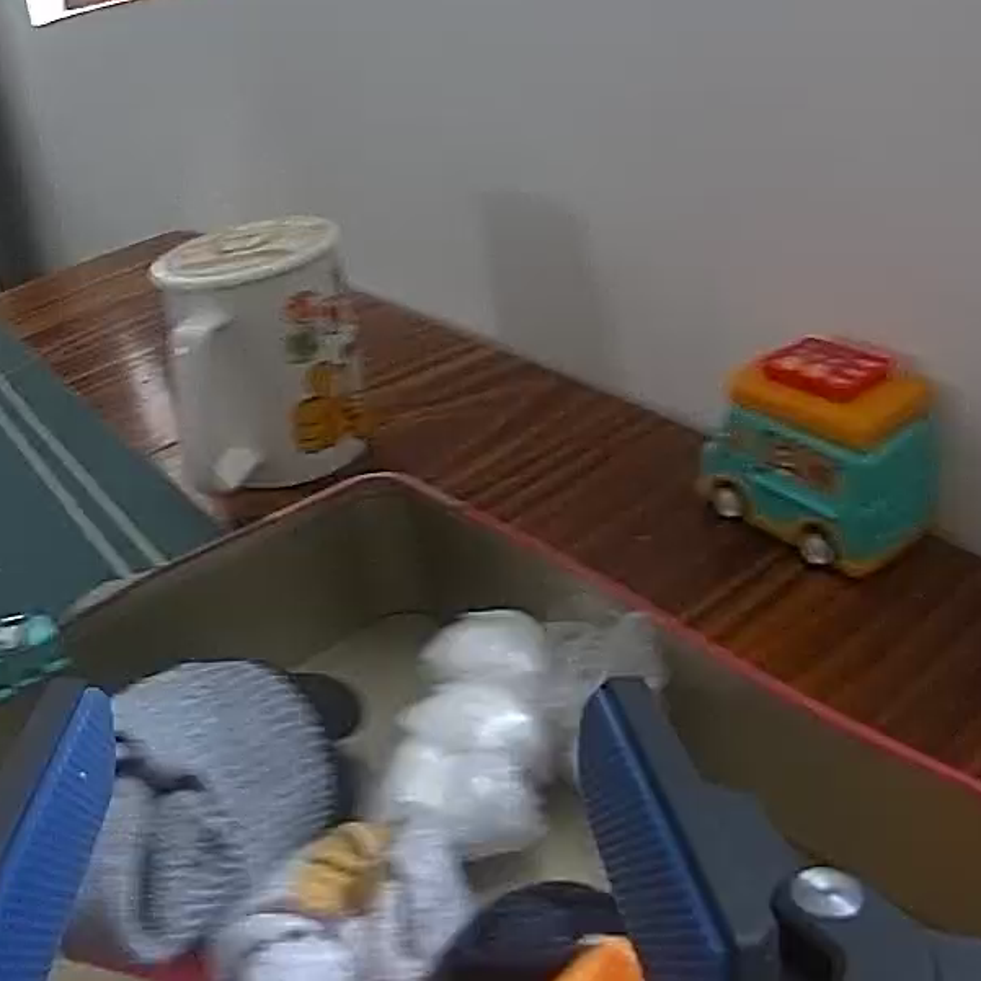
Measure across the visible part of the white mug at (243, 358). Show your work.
True span ≈ 8.3 cm
Edge pixels: (170, 371), (357, 340)
Span in pixels = √((357 − 170)² + (371 − 340)²) = 190 px
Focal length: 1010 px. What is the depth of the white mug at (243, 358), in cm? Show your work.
Depth = focal length × true span / span in pixels = 1010 × 8.3 / 190 = 44.1 cm
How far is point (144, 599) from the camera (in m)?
0.289
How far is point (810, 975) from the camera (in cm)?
6.4
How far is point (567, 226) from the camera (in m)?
0.460
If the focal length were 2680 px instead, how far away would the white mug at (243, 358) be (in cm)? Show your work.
Depth = focal length × true span / span in pixels = 2680 × 8.3 / 190 = 117.1 cm
